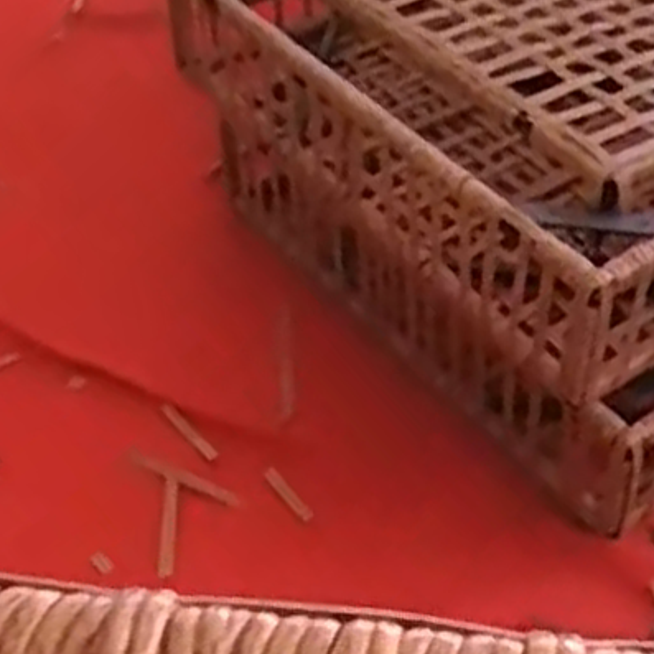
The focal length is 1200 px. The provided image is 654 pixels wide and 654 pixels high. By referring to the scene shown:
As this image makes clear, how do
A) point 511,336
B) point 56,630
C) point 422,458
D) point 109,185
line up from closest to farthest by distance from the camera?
point 56,630
point 511,336
point 422,458
point 109,185

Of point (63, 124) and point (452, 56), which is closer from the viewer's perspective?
point (452, 56)

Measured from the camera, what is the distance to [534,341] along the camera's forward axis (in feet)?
3.159

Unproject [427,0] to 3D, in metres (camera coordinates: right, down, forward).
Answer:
(0.092, -0.296, 1.090)

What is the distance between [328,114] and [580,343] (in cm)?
34.1

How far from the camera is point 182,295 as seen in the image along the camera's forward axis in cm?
156.7

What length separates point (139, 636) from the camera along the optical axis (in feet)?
0.809

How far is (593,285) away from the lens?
0.852 metres

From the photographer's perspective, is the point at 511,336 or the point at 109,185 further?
the point at 109,185

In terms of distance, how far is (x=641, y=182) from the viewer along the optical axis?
915 mm

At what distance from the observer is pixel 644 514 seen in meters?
1.041

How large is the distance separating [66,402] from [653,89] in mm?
616

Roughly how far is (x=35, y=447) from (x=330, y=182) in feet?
1.236

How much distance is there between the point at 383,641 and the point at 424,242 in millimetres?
804

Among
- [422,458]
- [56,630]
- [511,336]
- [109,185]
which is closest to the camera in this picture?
[56,630]

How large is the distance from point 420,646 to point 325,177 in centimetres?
91.4

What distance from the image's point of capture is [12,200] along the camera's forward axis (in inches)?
59.52

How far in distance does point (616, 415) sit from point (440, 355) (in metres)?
0.244

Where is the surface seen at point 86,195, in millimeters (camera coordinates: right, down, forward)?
(-303, -167, 1552)

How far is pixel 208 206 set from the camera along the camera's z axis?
159.6 cm

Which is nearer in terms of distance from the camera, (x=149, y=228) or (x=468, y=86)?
(x=468, y=86)

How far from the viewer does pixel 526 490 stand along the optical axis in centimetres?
108.0

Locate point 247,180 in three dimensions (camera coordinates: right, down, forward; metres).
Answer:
(-0.087, -0.163, 1.345)
